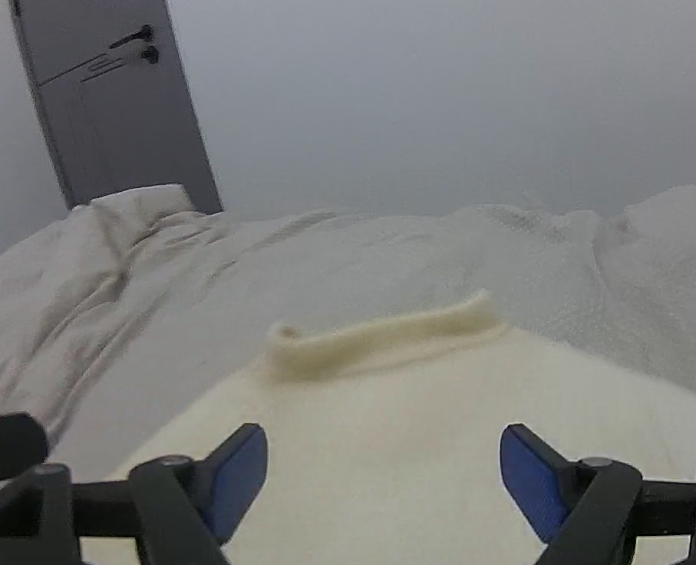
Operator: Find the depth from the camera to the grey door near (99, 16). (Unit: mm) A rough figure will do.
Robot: 1573
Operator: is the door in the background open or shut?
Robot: it looks shut
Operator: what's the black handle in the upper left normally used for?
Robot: it's used for opening and closing the door.
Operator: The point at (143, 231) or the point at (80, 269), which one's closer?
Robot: point at (80, 269)
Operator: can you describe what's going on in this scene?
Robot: a cream-colored piece of fabric with a raised, rolled edge lies on a rumpled, pale cover, with the dark gripper's blue-padded fingers in front of it. behind that there's a plain light wall and a grey door with a black handle in the upper left.
